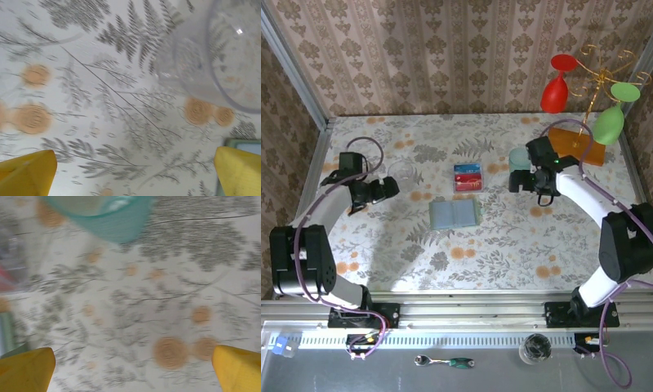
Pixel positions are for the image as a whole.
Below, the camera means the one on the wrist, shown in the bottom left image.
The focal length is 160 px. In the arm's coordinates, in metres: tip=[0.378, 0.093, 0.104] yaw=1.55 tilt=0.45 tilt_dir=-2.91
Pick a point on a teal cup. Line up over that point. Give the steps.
Teal cup: pixel (110, 216)
Spot straight below the gripper: (142, 324)
Offset right in the picture ≈ -0.034 m
Offset up in the picture ≈ 0.125 m
Picture right, in the arm's axes = (cos(yaw), sin(yaw)) = (cos(1.55), sin(1.55)) = (0.021, 1.000)
Picture up, in the arm's axes = (-sin(yaw), cos(yaw)) = (-1.000, 0.021)
Move = offset right · picture right + offset up · picture up = -0.034 · (0.021, 1.000) + 0.125 · (-1.000, 0.021) = (-0.126, -0.031) m
Goal = tip + move = (0.378, 0.093) + (-0.126, -0.031) = (0.252, 0.062) m
Distance to move = √((-0.126)² + (-0.031)²) = 0.130 m
Lined up before the move (within 0.02 m)? 0.130 ≥ 0.02, so no
